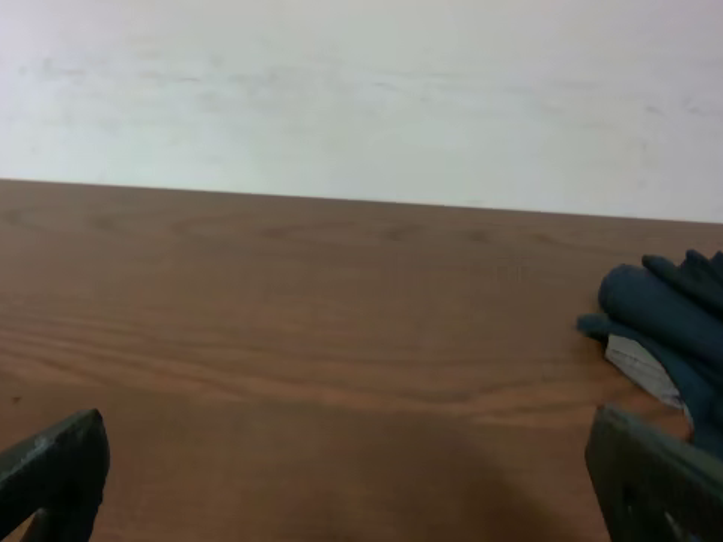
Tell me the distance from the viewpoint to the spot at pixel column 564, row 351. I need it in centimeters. 38.4
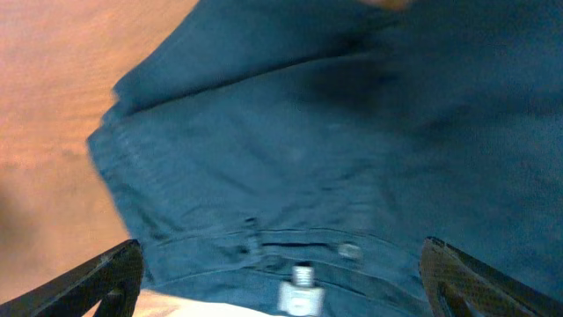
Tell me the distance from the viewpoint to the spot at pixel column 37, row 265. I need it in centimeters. 33.3
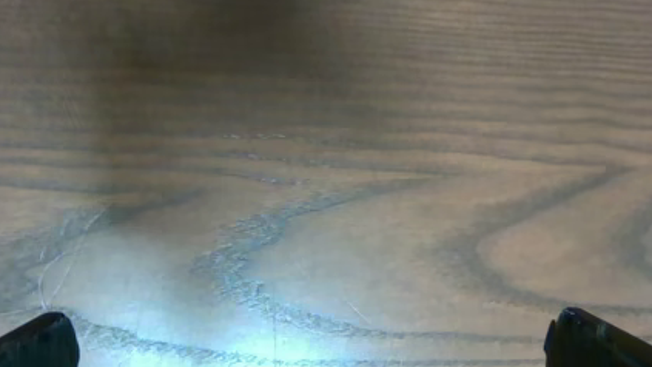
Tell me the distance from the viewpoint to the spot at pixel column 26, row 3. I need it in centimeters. 19.9
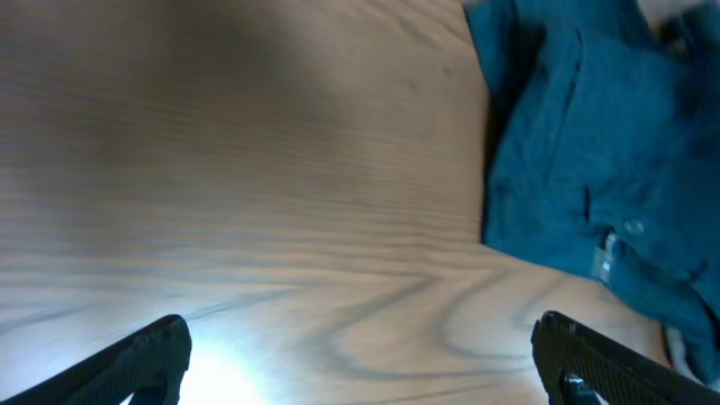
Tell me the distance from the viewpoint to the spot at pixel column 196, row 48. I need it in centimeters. 20.0
